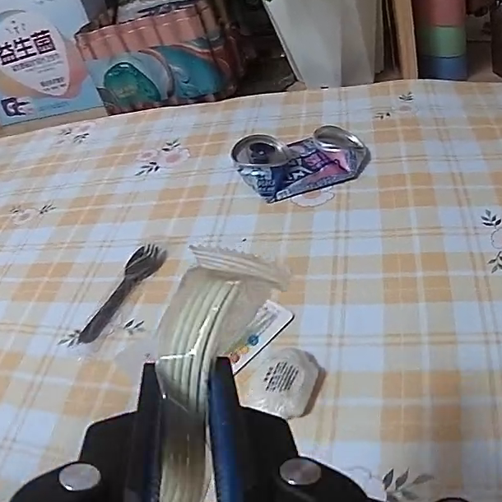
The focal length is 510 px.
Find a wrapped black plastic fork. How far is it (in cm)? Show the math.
Pixel: (112, 308)
Opposite edges: (71, 346), (160, 245)
Apparent size = √((160 − 71)² + (346 − 245)²) = 135 px
True size ≈ 11.4 cm
Distance = focal length × true size / apparent size = 510 × 11.4 / 135 = 43.1 cm
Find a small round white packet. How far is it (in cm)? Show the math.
Pixel: (285, 378)
Opposite edges: (256, 372), (314, 393)
Apparent size = √((314 − 256)² + (393 − 372)²) = 62 px
True size ≈ 3.8 cm
Distance = focal length × true size / apparent size = 510 × 3.8 / 62 = 31.3 cm
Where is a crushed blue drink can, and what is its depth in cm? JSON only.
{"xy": [299, 162], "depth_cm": 46.0}
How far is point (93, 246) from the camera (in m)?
0.47
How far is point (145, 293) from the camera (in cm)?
40.4
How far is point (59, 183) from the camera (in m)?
0.58
